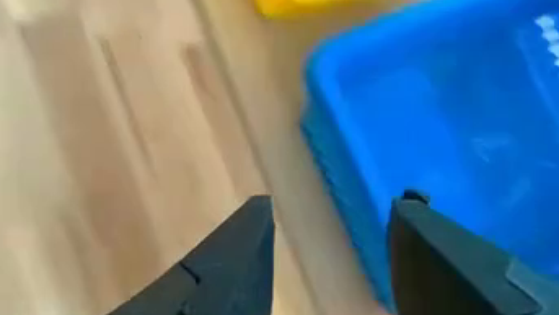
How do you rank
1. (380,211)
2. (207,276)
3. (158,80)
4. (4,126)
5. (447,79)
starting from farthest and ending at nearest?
(158,80) > (4,126) > (447,79) > (380,211) > (207,276)

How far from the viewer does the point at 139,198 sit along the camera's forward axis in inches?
13.41

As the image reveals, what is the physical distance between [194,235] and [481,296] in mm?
296

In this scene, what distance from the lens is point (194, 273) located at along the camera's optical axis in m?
0.07

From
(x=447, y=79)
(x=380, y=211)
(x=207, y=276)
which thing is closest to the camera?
(x=207, y=276)

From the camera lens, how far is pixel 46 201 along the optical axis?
0.32 metres

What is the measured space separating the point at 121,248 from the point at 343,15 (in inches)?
8.01

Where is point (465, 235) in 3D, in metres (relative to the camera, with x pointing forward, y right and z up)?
(0.085, 0.030, -0.012)

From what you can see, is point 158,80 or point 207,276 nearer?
point 207,276

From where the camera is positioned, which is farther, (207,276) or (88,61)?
(88,61)

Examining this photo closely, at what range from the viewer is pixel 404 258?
93 mm

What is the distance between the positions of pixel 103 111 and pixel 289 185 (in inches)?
6.91

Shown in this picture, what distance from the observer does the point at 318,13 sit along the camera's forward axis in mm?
226

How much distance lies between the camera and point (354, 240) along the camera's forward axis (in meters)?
0.22

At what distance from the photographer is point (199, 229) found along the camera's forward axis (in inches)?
13.84

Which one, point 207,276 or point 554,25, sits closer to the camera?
point 207,276

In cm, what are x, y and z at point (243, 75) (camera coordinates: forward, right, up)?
(21.3, -1.4, 3.3)

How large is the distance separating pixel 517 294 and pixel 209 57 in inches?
12.61

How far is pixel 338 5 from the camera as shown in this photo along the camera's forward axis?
23.0 centimetres

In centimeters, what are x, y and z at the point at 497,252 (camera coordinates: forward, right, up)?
(7.9, 3.2, -1.4)

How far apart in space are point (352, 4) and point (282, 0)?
5.9 centimetres

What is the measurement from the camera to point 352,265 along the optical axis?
219 mm
